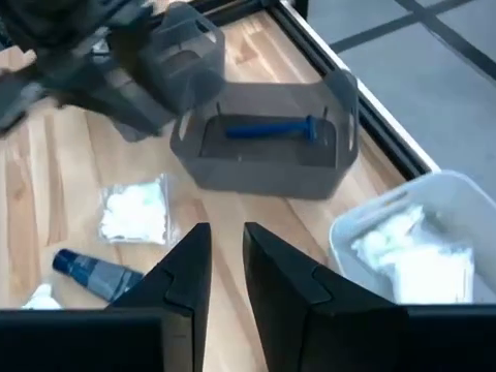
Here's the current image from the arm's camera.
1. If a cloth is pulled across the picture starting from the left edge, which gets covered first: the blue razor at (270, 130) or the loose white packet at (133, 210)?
The loose white packet.
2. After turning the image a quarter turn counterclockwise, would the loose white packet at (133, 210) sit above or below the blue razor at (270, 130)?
Below.
